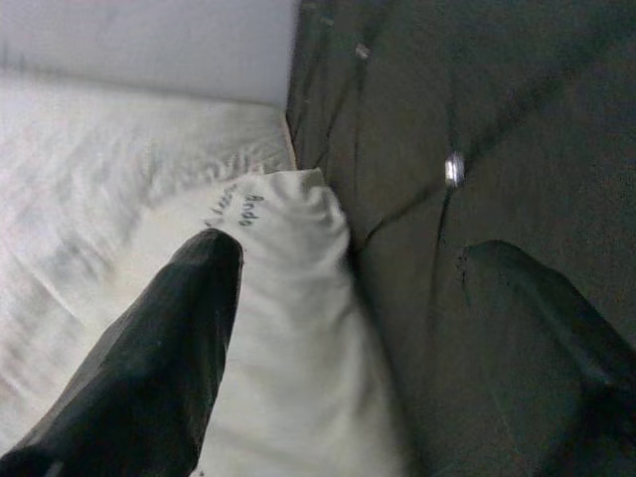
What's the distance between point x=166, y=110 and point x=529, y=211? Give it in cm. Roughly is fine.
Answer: About 114 cm.
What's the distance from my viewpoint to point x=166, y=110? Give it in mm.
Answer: About 1151 mm.
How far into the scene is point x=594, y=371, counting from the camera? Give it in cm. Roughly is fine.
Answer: About 6 cm.
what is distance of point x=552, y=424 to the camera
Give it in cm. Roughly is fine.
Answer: About 7 cm.
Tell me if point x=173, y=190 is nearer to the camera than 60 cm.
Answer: No.
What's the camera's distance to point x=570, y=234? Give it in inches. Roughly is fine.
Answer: About 7 in.
